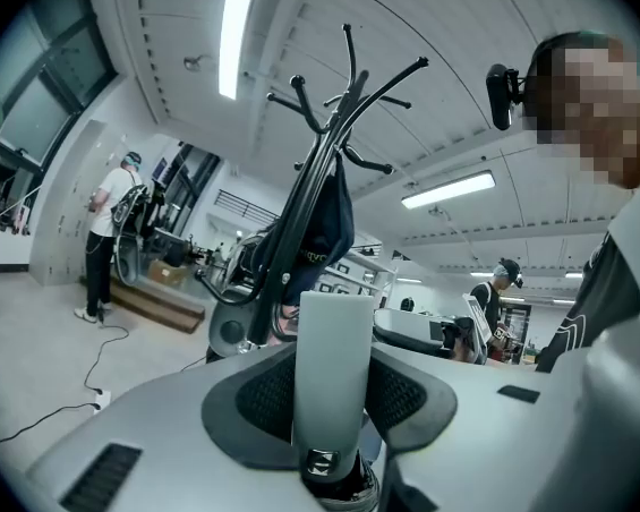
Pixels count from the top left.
Input: Need to know if point (424, 322) is further from the camera than point (372, 242). Answer yes or no.
Output: no
Input: At what distance from the camera does point (394, 105) appear? (Unit: m) Digits only.
Output: 1.24
Input: How much distance lies between point (394, 105) and point (424, 322), point to point? (Unit: m) Digits only.
Output: 1.96
Input: Is point (210, 124) less than 1 m away from where the picture was taken? Answer yes or no.
Output: no
